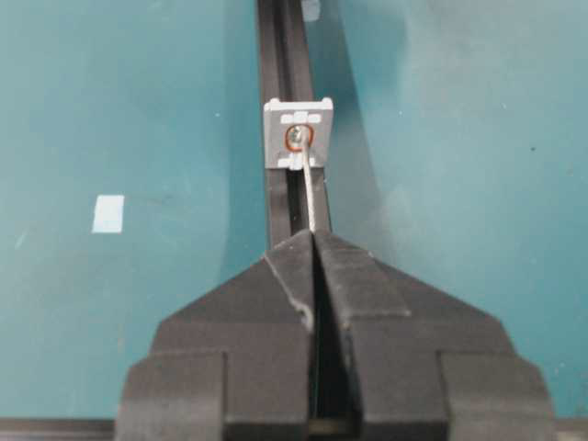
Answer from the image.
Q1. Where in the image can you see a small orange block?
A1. Not visible.

